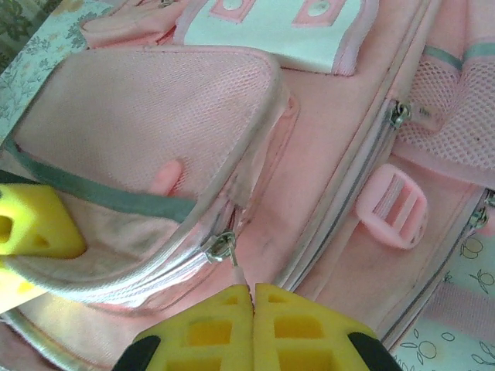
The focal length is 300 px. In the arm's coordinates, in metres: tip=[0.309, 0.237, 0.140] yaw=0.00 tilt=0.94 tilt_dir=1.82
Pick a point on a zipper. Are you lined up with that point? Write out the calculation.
Zipper: pixel (221, 247)
Spot straight below the gripper: (261, 302)
Gap right in the image ~ -0.014 m
Gap up in the image ~ 0.020 m
Image right, in the arm's axes = (cos(yaw), sin(yaw)) = (cos(0.00), sin(0.00)) = (1.000, 0.000)
Image up, in the arm's axes = (-sin(yaw), cos(yaw)) = (0.000, 1.000)
Move = gap right * image right + gap up * image up = -0.014 * (1.000, 0.000) + 0.020 * (0.000, 1.000) = (-0.014, 0.020) m
Goal = tip + move = (0.309, 0.237) + (-0.014, 0.020) = (0.295, 0.257) m
Distance to move = sqrt((-0.014)**2 + 0.020**2) = 0.024 m
Lined up (within 0.02 m)? 0.024 >= 0.02, so no
